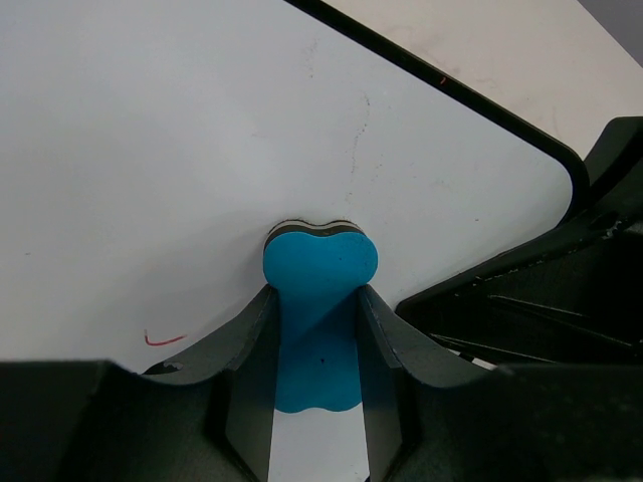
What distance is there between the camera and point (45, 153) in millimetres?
144

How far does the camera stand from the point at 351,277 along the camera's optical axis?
0.463 ft

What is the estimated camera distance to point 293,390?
0.494 feet

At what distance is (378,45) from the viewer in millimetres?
128

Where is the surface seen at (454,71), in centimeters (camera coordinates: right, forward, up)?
(11.1, 33.1, 14.9)

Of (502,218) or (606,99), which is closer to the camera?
(502,218)

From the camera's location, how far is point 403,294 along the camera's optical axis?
0.482 ft

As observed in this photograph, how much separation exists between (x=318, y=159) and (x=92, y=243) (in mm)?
94

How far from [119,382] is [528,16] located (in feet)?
1.511

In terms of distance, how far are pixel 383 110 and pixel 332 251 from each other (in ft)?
0.164

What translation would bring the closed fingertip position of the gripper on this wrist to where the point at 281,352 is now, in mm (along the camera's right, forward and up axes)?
(-14, -3, -22)

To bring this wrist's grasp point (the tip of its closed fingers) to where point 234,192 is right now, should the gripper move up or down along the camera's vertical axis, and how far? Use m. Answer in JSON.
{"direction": "up", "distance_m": 0.037}

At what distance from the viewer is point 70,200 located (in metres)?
0.148

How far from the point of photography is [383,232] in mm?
140

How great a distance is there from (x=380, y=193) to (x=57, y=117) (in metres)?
0.119

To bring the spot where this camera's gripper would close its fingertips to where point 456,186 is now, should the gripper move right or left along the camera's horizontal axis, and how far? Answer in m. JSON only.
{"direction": "right", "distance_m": 0.047}

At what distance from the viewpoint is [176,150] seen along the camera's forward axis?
14.0 centimetres

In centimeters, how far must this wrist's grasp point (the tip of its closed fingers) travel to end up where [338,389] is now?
3.8

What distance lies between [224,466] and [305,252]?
0.250 feet

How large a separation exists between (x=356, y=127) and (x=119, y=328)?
0.412ft

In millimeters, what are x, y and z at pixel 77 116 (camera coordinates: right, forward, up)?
(-88, 140, 47)

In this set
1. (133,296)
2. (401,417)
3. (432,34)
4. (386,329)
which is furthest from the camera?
(432,34)

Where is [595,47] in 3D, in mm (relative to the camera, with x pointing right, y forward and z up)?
(266, 382, 195)

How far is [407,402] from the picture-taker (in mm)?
66

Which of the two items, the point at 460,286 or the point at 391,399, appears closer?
the point at 391,399

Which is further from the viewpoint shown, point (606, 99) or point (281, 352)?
point (606, 99)

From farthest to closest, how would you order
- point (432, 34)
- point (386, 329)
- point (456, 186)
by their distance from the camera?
point (432, 34), point (456, 186), point (386, 329)
